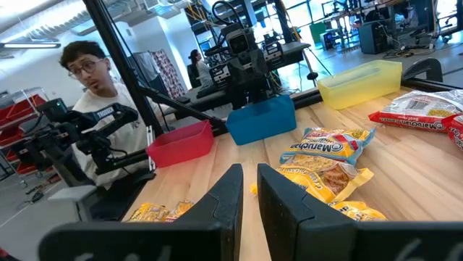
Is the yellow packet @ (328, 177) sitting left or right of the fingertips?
right
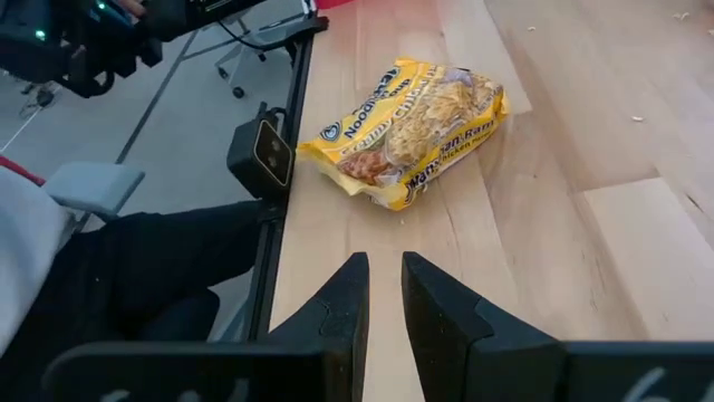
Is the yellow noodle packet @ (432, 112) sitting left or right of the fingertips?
right
